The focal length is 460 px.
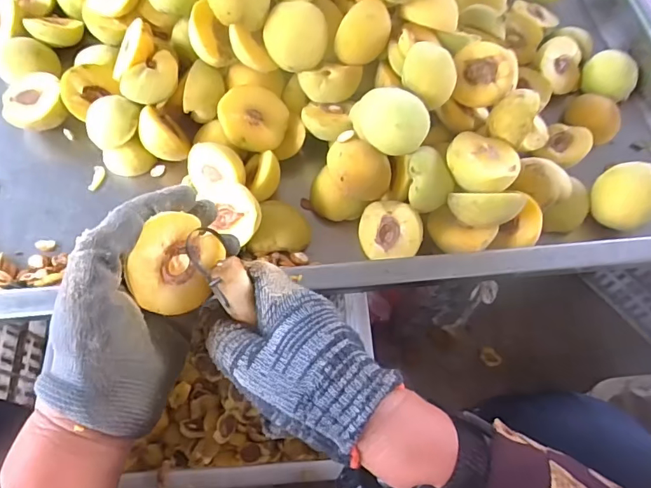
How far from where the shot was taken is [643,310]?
83.6cm

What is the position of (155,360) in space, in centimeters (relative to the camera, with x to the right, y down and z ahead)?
(-9.7, 6.7, 25.9)

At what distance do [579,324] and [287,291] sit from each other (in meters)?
0.78

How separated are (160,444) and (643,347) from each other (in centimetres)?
81.4

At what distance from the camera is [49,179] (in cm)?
44.6

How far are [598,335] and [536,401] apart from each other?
1.939ft

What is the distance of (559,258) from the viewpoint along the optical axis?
1.288ft

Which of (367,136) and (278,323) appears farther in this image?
(367,136)

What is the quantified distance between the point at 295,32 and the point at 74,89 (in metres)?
0.23

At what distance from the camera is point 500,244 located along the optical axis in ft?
1.39

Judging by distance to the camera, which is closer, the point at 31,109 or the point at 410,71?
the point at 410,71

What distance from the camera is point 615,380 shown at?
531mm

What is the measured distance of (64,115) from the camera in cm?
45.9

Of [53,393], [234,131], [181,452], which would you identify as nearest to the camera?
[53,393]

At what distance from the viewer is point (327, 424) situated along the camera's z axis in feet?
0.79

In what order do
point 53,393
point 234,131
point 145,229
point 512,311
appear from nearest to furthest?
point 53,393, point 145,229, point 234,131, point 512,311

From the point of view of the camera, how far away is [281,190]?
1.622 ft

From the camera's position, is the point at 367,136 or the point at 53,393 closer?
the point at 53,393

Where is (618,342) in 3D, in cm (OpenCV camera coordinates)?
(52.8, 17.7, 84.8)

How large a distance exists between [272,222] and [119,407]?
0.682 feet

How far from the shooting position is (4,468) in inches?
8.92

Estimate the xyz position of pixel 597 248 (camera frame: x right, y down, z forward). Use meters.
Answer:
(0.229, 0.004, 0.396)

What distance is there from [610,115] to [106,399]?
539 mm
